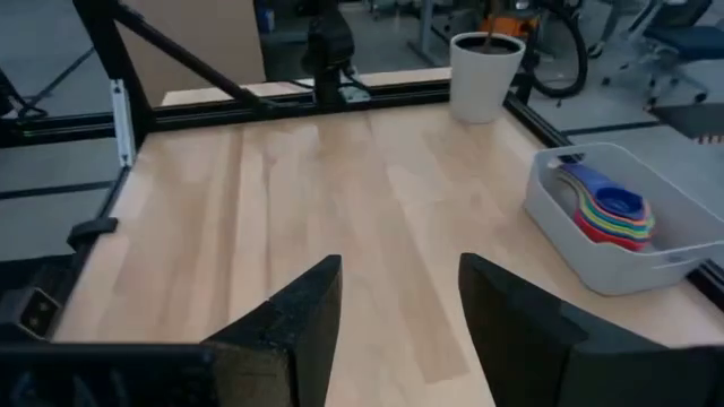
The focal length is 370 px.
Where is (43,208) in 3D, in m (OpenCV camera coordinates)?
(-0.545, 0.005, 0.616)

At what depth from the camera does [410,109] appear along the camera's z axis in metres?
0.76

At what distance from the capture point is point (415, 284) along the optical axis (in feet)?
1.41

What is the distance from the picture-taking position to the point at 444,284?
43.1cm

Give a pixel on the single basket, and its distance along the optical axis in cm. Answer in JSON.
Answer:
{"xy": [598, 269], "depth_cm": 40.3}

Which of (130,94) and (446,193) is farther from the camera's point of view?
(130,94)

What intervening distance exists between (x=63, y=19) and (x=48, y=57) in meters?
1.17

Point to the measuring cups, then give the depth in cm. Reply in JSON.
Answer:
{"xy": [612, 215], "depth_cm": 41.7}

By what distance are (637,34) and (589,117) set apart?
0.91m

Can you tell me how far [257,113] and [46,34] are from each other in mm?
3837

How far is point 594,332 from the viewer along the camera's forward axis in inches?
2.39

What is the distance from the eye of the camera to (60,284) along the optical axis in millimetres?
422

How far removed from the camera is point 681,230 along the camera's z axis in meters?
0.43

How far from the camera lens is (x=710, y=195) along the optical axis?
2.00 m

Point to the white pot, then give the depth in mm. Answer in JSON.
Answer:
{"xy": [484, 74], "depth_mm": 661}

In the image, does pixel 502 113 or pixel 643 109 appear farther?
pixel 643 109

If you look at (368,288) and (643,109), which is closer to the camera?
(368,288)

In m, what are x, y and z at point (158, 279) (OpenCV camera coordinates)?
(-0.242, 0.088, 0.430)

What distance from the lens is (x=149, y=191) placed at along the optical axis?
21.70 inches

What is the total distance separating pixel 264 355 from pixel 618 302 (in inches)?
19.12
